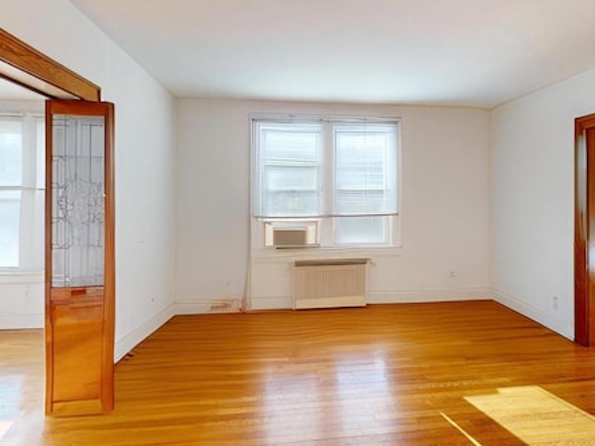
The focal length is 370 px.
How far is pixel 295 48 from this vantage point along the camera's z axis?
9.67ft

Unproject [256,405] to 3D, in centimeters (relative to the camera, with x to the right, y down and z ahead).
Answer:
(-26, 121, 249)

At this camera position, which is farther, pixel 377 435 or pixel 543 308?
pixel 543 308

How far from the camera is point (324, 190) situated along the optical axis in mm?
4743

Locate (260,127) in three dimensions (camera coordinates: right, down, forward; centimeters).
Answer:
(-45, -119, 467)

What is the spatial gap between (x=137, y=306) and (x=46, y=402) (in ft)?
3.90

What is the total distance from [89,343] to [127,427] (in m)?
0.57

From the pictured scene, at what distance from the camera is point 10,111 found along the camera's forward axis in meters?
4.20

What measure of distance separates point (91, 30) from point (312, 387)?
2947mm

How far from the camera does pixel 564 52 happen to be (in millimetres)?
2885

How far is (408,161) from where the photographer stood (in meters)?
4.83

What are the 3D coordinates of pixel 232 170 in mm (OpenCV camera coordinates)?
(-793, -650, 4652)

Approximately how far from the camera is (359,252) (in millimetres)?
4812

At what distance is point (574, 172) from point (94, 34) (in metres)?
4.22

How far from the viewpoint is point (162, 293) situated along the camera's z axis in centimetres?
423

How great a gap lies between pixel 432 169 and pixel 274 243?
2.32 meters

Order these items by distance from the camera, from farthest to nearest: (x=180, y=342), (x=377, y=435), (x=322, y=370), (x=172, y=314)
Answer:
(x=172, y=314), (x=180, y=342), (x=322, y=370), (x=377, y=435)

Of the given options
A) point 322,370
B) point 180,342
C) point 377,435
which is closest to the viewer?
point 377,435

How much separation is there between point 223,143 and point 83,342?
2854 millimetres

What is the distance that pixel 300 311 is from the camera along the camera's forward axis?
460cm

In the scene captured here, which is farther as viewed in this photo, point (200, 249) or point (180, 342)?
point (200, 249)

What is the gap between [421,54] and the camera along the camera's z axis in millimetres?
2996
